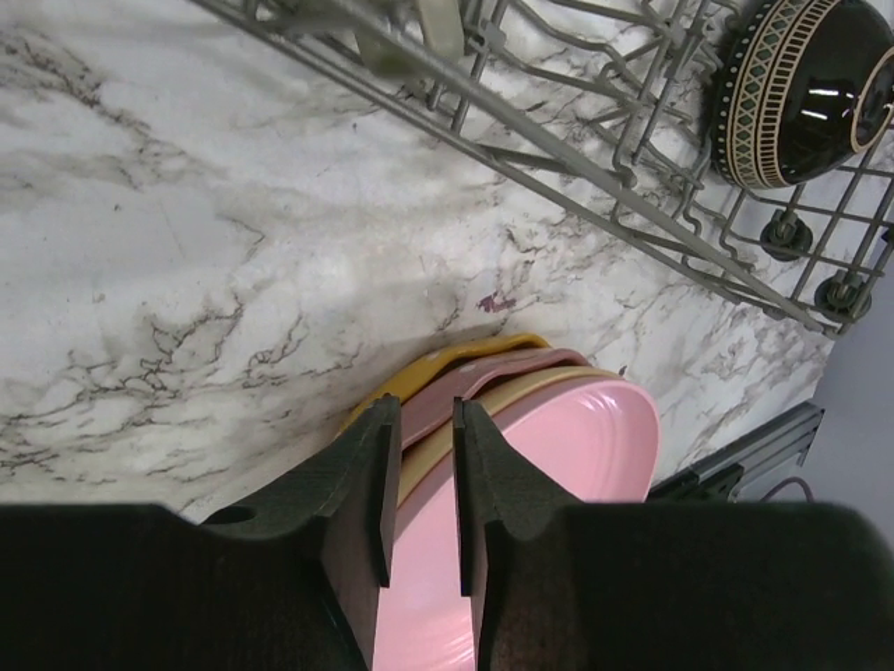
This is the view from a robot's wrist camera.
Operator question: is the dish rack at 579,98 on the right of the gripper?
A: No B: Yes
=> B
Operator question: is the pink plate at 584,429 on the right of the gripper?
A: Yes B: No
=> A
